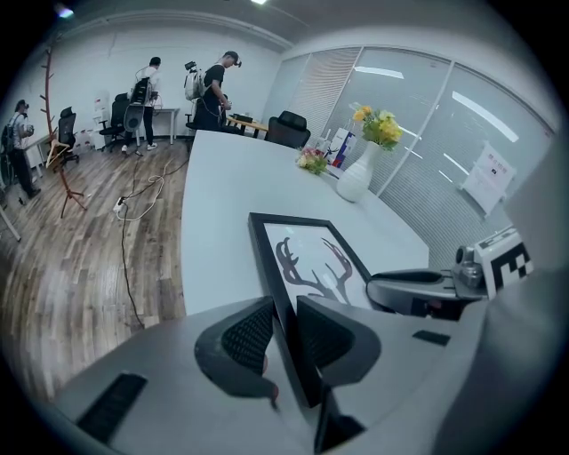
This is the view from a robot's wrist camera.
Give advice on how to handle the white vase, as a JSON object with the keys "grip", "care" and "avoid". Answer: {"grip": "hold it gently around the body", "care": "keep it upright and move it slowly, as it may be breakable and may contain water", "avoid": "pulling on the flowers or squeezing hard"}
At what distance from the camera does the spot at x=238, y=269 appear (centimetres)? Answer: around 13.4 centimetres
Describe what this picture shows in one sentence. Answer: A gripper holds the edge of a black picture frame with an antler print on a long white table, with flowers in a white vase farther along it and people wearing backpacks in the office-like room behind.
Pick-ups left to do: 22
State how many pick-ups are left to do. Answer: There are 22 pick-ups left to do.
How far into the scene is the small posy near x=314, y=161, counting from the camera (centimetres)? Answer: around 52.0 centimetres
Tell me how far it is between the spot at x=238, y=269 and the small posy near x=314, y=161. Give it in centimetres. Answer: around 53.6 centimetres
